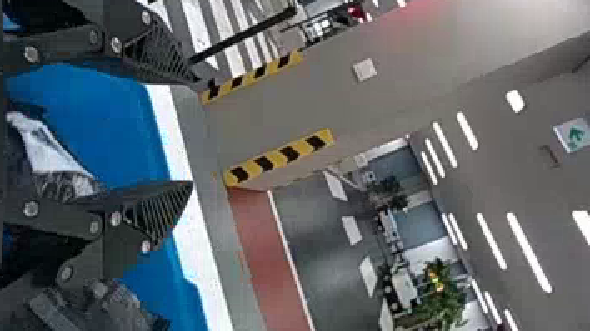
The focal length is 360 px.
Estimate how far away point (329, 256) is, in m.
4.62
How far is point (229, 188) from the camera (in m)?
2.68
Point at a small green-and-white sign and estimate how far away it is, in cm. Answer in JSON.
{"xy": [574, 132], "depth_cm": 282.7}
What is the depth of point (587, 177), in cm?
323.9
